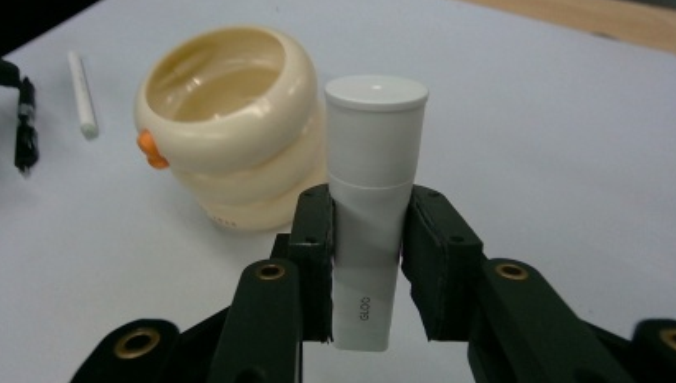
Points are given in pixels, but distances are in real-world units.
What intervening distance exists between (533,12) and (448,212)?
1.259ft

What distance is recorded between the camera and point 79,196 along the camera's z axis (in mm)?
287

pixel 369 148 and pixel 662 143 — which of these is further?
pixel 662 143

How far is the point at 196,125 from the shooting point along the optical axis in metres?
0.169

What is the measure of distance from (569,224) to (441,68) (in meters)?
0.166

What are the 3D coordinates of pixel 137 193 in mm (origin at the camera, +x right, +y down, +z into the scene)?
(-158, 1, 280)

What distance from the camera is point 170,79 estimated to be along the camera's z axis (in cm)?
20.9

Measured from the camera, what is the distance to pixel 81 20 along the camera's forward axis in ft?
1.478

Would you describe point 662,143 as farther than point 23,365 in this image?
Yes

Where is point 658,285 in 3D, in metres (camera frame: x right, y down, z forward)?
(0.175, 0.051, 0.195)

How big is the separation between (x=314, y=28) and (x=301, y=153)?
0.725 feet

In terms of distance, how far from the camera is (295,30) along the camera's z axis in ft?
1.223

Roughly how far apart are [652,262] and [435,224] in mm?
203

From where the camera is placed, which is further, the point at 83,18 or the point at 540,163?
the point at 83,18

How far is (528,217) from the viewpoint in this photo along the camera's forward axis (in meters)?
0.226

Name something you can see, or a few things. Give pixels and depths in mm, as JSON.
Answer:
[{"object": "pot", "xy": [227, 150], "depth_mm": 173}, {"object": "glue stick", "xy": [374, 183], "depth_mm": 84}]

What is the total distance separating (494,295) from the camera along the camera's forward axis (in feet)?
0.205

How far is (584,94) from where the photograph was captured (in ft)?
0.902
